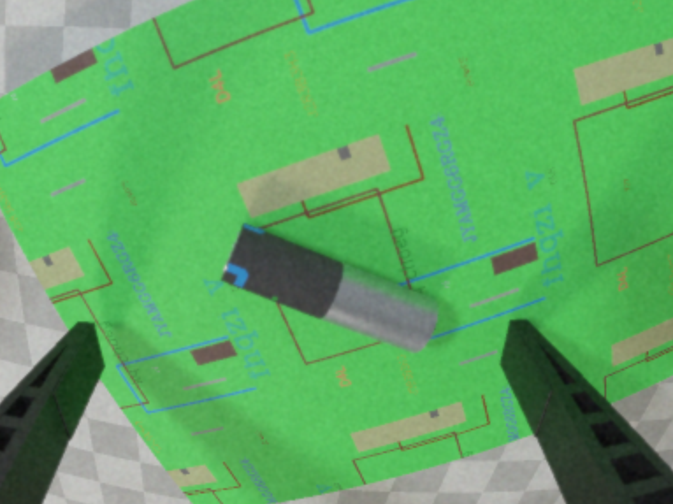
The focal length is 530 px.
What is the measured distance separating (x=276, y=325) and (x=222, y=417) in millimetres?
38

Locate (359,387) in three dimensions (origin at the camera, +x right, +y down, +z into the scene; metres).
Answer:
(0.007, 0.038, 0.145)

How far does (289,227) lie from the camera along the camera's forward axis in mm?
124

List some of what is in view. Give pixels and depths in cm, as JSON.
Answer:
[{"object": "battery", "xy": [329, 290], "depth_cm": 11.6}, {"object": "book", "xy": [429, 160], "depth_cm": 11.7}]

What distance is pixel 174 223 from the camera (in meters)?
0.122

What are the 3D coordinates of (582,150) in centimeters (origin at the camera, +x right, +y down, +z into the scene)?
(6.0, -2.4, 11.7)

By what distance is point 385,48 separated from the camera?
0.106m

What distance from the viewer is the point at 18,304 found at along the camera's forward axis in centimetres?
15.2

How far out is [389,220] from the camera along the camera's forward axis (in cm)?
12.4

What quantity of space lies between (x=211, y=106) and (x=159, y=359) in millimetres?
72

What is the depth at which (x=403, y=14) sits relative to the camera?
103 mm

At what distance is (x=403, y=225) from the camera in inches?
4.89

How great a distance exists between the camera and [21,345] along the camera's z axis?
0.159 metres

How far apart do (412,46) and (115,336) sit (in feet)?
0.352
